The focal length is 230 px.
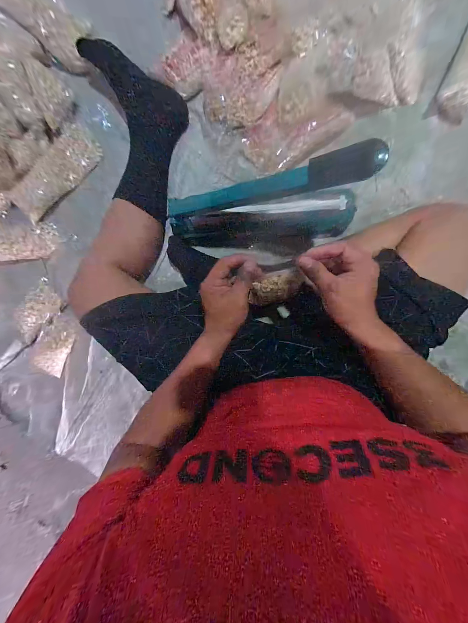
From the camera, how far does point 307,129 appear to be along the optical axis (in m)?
0.462

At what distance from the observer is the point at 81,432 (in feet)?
2.147

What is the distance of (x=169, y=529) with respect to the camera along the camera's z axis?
0.898 feet

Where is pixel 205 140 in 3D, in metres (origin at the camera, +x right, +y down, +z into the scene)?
(-0.067, -0.400, 0.530)

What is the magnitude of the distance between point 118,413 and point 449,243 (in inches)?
33.34

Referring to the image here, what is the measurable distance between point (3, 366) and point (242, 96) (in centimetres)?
92.5

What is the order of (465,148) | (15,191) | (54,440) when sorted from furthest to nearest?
(54,440) → (15,191) → (465,148)

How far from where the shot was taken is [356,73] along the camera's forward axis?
1.389 feet

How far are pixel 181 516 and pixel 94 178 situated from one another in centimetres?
70.8

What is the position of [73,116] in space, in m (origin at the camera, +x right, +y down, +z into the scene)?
(-0.385, -0.467, 0.543)

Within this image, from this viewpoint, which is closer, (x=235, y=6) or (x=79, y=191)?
(x=235, y=6)

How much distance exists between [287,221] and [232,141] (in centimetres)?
21.6

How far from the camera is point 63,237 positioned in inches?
22.57

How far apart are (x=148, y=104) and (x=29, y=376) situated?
0.785 m

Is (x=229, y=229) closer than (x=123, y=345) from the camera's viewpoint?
No

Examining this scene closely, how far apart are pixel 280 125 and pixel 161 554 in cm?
71.5

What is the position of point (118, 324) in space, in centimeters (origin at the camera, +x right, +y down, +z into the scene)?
(-22.6, 2.5, 44.6)

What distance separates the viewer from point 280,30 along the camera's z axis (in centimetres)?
42.3

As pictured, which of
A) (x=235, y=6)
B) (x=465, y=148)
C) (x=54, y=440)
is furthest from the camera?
(x=54, y=440)

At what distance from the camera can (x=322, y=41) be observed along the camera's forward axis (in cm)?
42.2

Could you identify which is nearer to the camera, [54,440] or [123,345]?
[123,345]

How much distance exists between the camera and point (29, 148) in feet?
1.715

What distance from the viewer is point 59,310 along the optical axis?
60.6 centimetres
